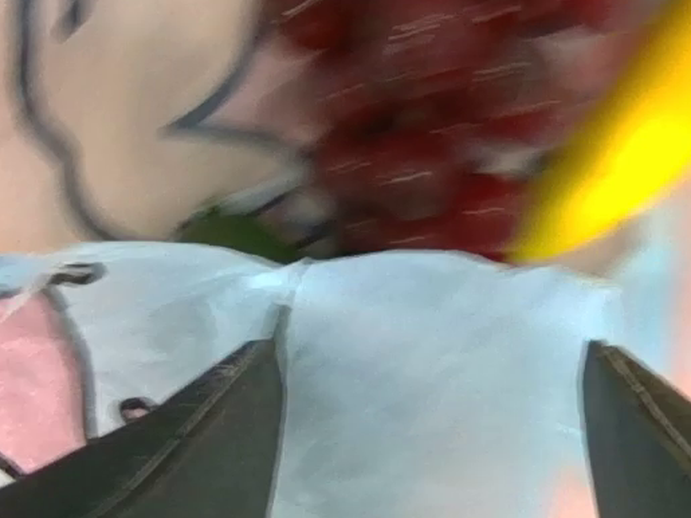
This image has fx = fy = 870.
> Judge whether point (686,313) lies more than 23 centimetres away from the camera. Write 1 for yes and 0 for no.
1
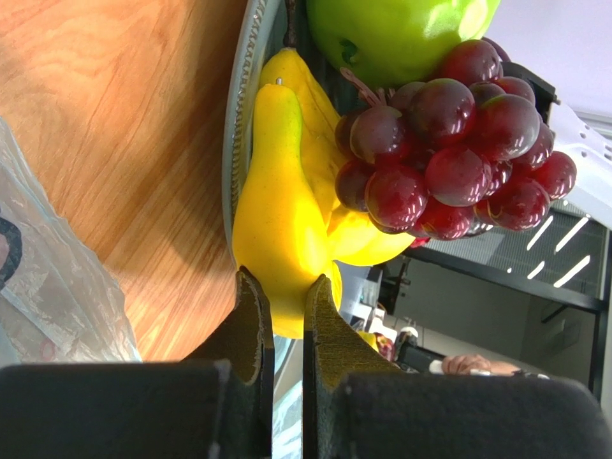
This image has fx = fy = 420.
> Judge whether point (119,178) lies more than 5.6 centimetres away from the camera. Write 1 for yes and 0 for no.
1
